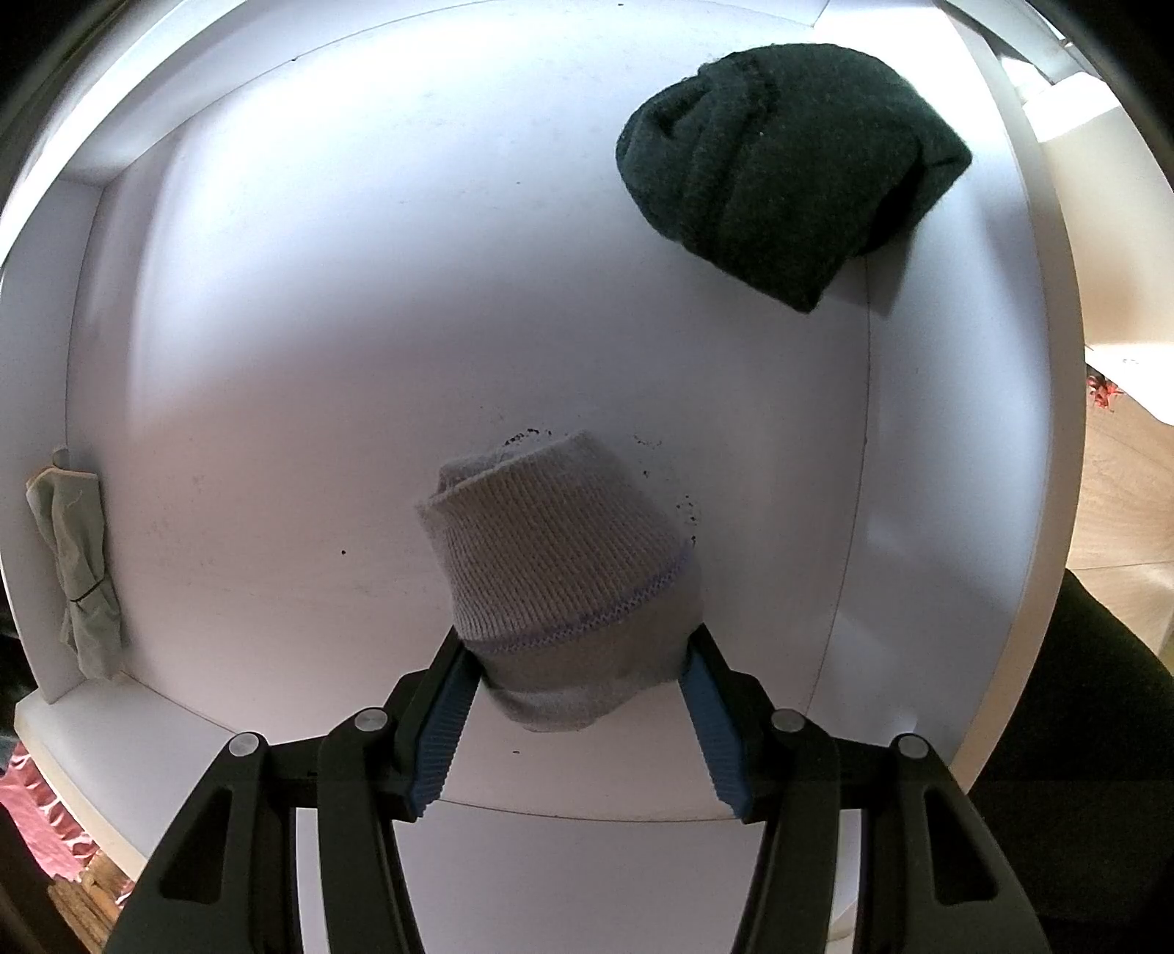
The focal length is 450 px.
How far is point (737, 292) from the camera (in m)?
0.13
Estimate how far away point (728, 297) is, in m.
0.13
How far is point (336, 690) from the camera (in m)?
0.17
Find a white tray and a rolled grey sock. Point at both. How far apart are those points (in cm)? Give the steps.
White tray: at (294, 294), depth ≈ 14.2 cm
Rolled grey sock: at (558, 566), depth ≈ 9.6 cm
Difference across the image ≈ 14.9 cm
Depth difference = 14.2 - 9.6 = 4.6 cm
Straight-line distance = √(difference across the image² + depth difference²) = √(14.9² + 4.6²) = 15.6 cm
